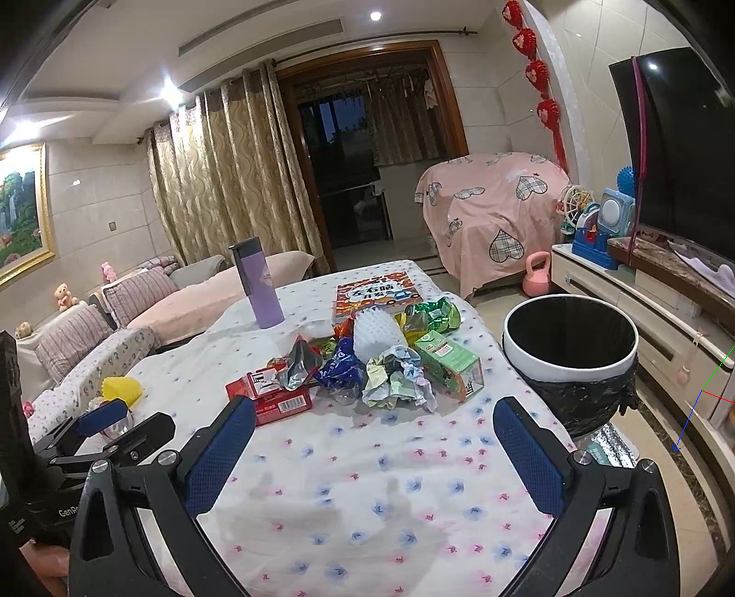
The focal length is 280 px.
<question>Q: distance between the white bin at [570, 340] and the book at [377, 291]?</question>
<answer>37.5cm</answer>
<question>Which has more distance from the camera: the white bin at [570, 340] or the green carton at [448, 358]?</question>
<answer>The white bin</answer>
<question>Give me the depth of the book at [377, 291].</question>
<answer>56.5cm</answer>
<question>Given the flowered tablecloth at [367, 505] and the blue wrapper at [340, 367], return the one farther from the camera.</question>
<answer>The blue wrapper</answer>
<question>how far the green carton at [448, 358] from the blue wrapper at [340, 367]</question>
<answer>12.4cm</answer>
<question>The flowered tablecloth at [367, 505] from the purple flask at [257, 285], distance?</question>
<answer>46.9cm</answer>
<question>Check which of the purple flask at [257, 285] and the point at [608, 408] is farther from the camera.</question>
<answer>The purple flask at [257, 285]</answer>
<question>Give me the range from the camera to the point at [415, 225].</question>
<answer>351.8cm</answer>
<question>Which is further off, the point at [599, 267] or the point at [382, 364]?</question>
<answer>The point at [599, 267]</answer>
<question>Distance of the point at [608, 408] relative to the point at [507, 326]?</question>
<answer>17.9cm</answer>
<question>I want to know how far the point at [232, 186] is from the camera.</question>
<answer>209.8cm</answer>
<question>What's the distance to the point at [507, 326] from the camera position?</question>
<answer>35.0cm</answer>
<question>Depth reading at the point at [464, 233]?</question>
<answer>139.1cm</answer>
